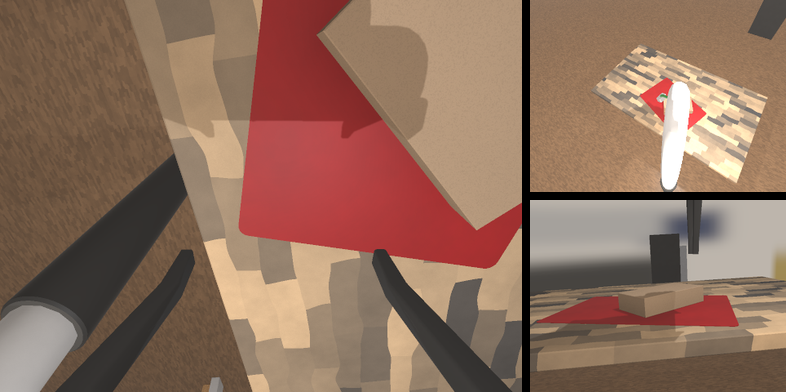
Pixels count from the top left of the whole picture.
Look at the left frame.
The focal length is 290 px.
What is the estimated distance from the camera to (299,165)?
244 mm

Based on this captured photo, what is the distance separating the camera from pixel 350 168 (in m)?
0.241

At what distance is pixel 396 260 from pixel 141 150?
40.56 inches

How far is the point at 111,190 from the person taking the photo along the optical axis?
1.189m

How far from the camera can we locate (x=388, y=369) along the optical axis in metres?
0.357

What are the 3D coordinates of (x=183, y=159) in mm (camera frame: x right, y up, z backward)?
(-66, 31, -251)

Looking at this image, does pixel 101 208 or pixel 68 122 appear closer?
pixel 68 122

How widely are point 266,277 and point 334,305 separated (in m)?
0.085

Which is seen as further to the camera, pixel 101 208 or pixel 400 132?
pixel 101 208

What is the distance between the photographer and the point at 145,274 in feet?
4.519

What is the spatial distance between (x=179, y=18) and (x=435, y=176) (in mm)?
212

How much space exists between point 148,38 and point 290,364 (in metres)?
0.381

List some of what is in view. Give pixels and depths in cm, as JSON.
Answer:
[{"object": "box", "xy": [477, 93], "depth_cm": 16.9}]

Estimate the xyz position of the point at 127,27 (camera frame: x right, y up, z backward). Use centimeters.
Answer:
(-40.9, 52.0, -92.3)

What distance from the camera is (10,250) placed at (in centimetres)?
136.8

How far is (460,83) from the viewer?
0.168 meters

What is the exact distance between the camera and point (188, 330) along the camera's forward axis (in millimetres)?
1531

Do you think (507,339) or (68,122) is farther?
(68,122)
